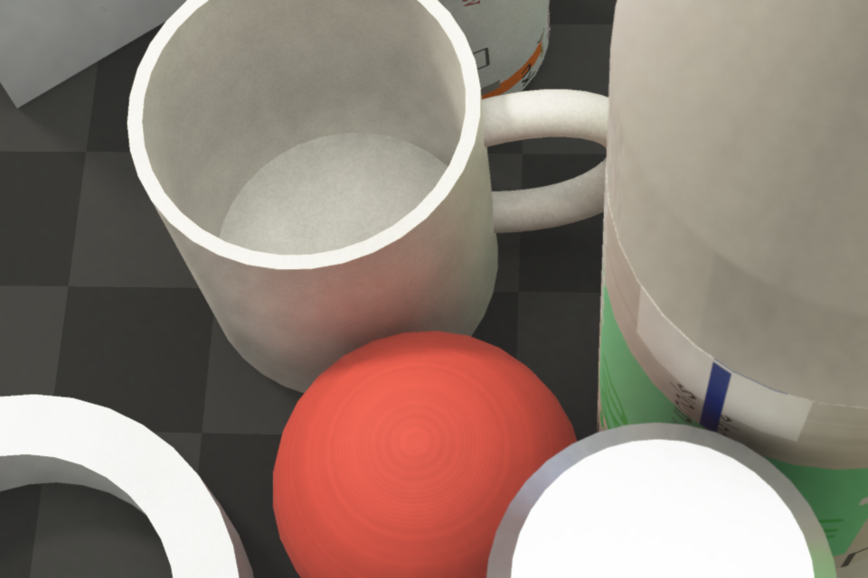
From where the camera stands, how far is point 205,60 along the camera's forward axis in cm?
37.6

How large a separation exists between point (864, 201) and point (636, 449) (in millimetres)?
73

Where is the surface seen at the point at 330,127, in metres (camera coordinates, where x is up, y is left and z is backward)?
(0.041, 0.026, -0.430)

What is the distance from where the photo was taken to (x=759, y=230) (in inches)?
8.32

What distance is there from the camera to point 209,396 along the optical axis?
414 millimetres

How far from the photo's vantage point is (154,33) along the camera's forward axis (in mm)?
454

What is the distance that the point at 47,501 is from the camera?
407 millimetres

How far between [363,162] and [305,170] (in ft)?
0.048

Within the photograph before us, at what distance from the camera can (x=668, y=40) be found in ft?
0.700

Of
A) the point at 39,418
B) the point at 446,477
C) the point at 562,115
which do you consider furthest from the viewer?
the point at 39,418

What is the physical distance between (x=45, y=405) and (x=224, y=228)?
6.6 cm

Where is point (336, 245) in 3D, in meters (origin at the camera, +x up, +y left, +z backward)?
(0.011, 0.024, -0.422)

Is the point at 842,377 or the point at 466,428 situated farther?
the point at 466,428

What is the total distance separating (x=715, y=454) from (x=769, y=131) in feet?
0.243

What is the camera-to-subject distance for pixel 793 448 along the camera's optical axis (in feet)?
0.881

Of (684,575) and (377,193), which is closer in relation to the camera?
(684,575)

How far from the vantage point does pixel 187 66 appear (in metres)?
0.371
